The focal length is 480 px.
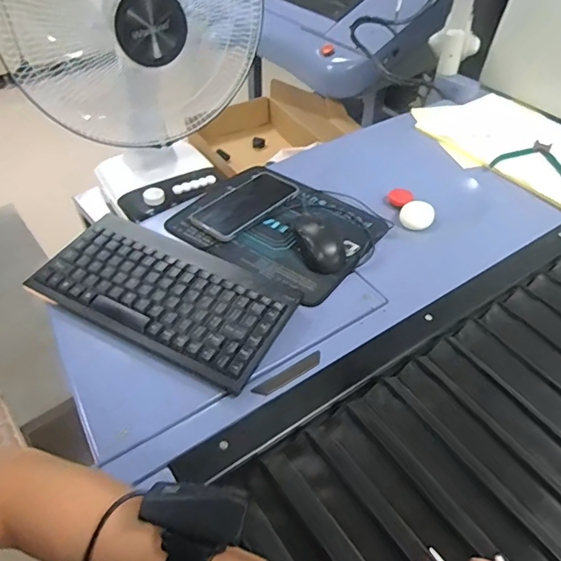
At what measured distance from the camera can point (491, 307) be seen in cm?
58.5

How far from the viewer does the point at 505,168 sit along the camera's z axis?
775 millimetres

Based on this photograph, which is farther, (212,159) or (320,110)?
(320,110)

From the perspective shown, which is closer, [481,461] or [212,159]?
[481,461]

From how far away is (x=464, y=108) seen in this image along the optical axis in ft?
3.006

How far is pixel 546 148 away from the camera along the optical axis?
32.29 inches

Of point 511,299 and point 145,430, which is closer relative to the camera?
point 145,430

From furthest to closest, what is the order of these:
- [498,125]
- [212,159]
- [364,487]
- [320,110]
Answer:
[320,110], [212,159], [498,125], [364,487]

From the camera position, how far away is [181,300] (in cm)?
53.7

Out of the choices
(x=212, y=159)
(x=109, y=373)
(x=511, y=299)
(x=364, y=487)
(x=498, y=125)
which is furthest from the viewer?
(x=212, y=159)

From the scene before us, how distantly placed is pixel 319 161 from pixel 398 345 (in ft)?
1.291

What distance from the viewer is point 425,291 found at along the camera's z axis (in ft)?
1.940

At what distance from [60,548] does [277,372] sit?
0.799 feet

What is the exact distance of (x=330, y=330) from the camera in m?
0.546

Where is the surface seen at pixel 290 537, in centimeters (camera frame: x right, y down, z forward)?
(0.9, 22.2, 41.2)

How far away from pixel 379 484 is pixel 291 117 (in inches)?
48.49

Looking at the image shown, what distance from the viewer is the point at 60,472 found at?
0.357 meters

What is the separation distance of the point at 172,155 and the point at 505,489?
1014 millimetres

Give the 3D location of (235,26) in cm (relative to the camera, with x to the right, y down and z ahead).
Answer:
(-8.6, -48.9, 91.6)

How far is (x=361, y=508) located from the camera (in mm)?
429

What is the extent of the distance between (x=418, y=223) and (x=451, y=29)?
462 mm

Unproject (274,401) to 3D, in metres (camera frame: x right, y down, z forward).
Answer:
(-0.006, 0.122, 0.479)

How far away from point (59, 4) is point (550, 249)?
0.971 meters
